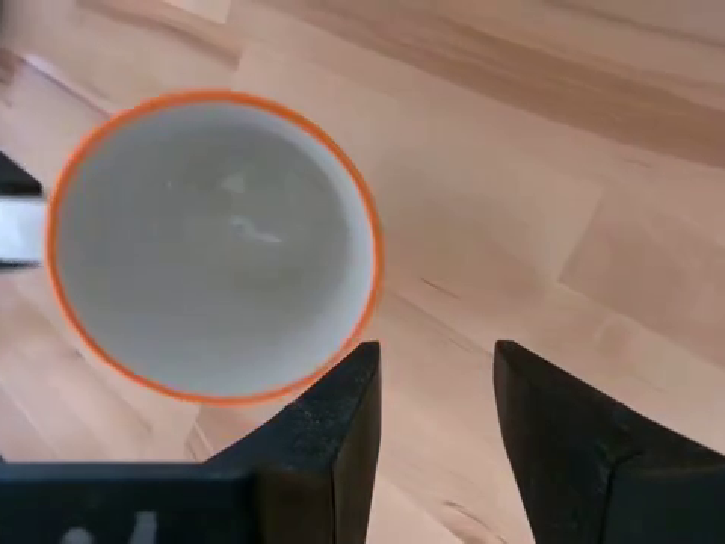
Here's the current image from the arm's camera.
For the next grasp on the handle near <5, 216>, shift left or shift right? left
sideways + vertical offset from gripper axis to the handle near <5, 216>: left by 11.5 cm, then up by 2.5 cm
